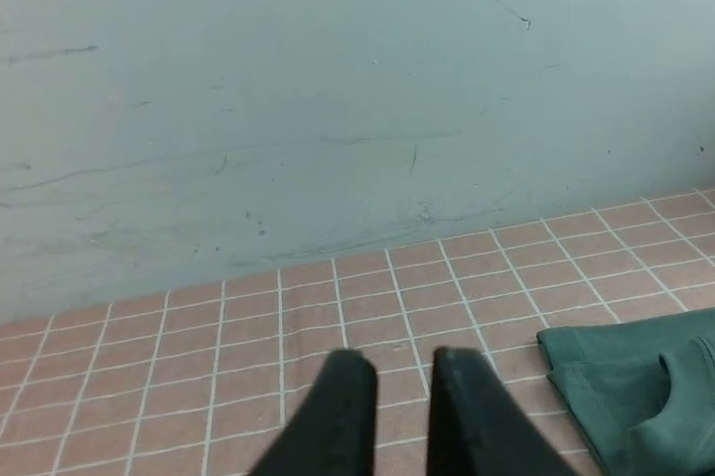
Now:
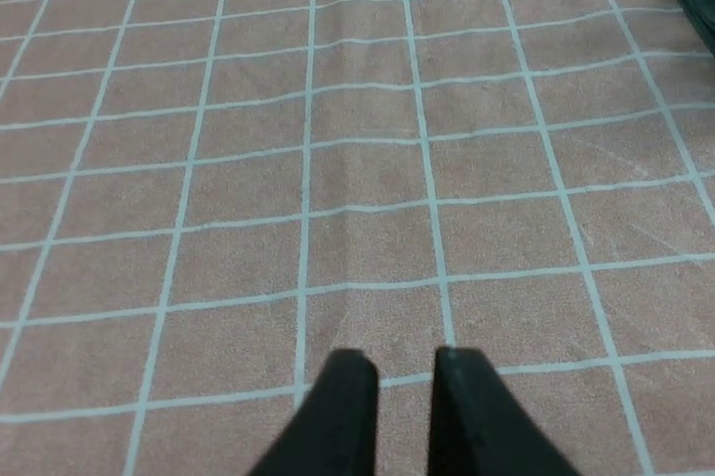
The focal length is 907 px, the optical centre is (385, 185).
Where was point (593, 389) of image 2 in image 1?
out of view
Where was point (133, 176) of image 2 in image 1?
out of view
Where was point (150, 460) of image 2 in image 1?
out of view
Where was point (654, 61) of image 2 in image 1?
out of view
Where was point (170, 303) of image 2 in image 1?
out of view
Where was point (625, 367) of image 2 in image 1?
out of view
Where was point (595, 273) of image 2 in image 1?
out of view
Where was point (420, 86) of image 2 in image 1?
out of view
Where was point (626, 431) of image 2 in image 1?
out of view
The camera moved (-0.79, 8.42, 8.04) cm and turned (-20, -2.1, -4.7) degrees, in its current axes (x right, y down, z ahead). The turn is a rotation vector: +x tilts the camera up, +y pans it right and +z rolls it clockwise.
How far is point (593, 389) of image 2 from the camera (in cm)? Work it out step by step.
In image 1: out of view, so can't triangulate
Depth by eye: about 26.9 cm
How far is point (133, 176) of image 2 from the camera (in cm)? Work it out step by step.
In image 1: out of view, so can't triangulate
Depth by eye: about 36.8 cm
